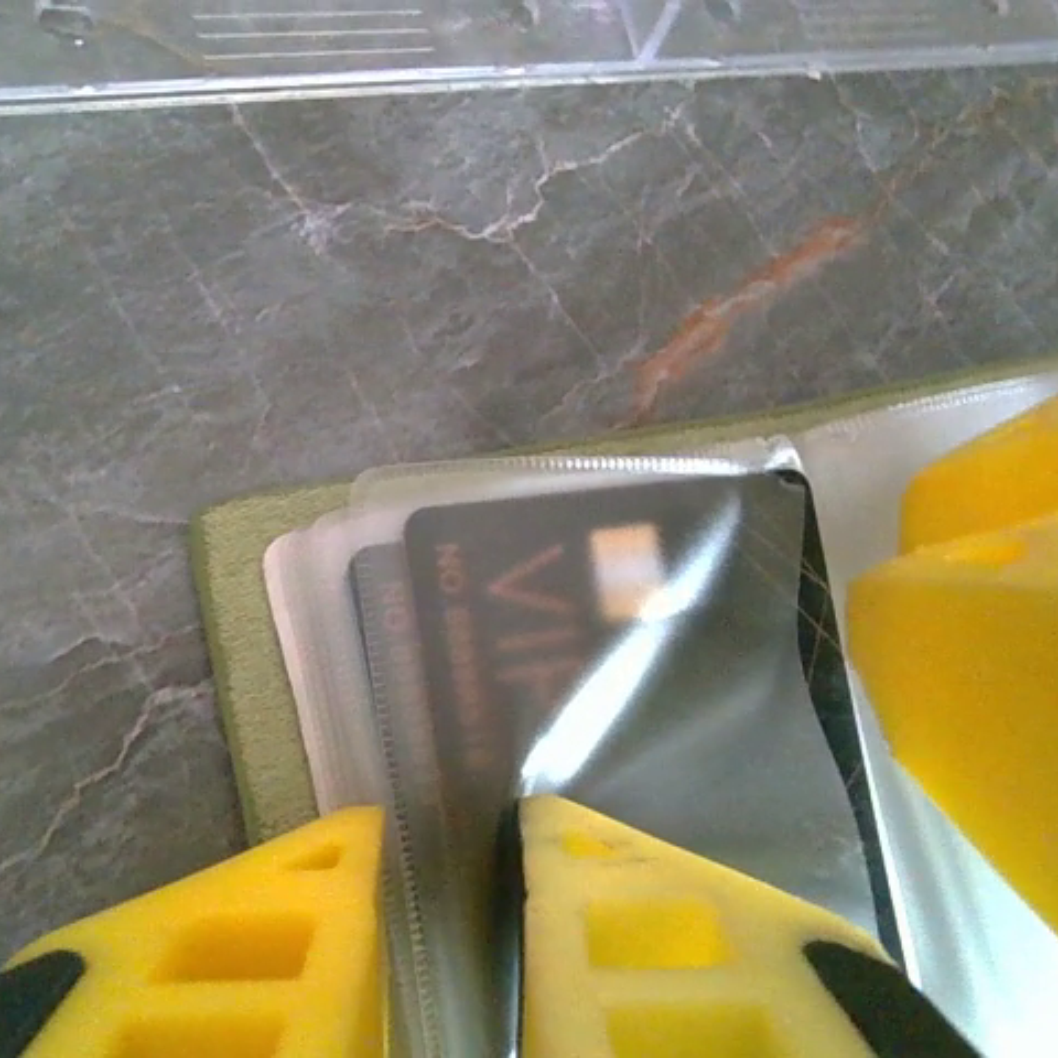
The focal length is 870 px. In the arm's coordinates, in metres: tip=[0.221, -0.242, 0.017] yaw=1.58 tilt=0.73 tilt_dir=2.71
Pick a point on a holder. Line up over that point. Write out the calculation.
Holder: at (424, 45)
Where the gripper would land: (455, 847)
Offset right in the image ≈ -0.002 m
Offset up in the image ≈ 0.106 m
Image right, in the arm's axes = (cos(yaw), sin(yaw)) = (cos(1.58), sin(1.58)) = (-0.009, 1.000)
Image up, in the arm's axes = (-sin(yaw), cos(yaw)) = (-1.000, -0.009)
Move = offset right · image right + offset up · image up = -0.002 · (-0.009, 1.000) + 0.106 · (-1.000, -0.009) = (-0.106, -0.003) m
New position = tip + move = (0.221, -0.242) + (-0.106, -0.003) = (0.115, -0.245) m
Distance to move = √((-0.106)² + (-0.003)²) = 0.106 m
Already lined up (within 0.02 m)? 0.106 ≥ 0.02, so no
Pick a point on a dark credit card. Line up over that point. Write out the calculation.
Dark credit card: at (488, 640)
Where the gripper would land: (455, 847)
Offset right in the image ≈ 0.004 m
Offset up in the image ≈ 0.023 m
Image right, in the arm's axes = (cos(yaw), sin(yaw)) = (cos(1.58), sin(1.58)) = (-0.009, 1.000)
Image up, in the arm's axes = (-sin(yaw), cos(yaw)) = (-1.000, -0.009)
Move = offset right · image right + offset up · image up = 0.004 · (-0.009, 1.000) + 0.023 · (-1.000, -0.009) = (-0.023, 0.004) m
New position = tip + move = (0.221, -0.242) + (-0.023, 0.004) = (0.198, -0.238) m
Distance to move = √((-0.023)² + 0.004²) = 0.023 m
Already lined up (within 0.02 m)? 0.023 ≥ 0.02, so no
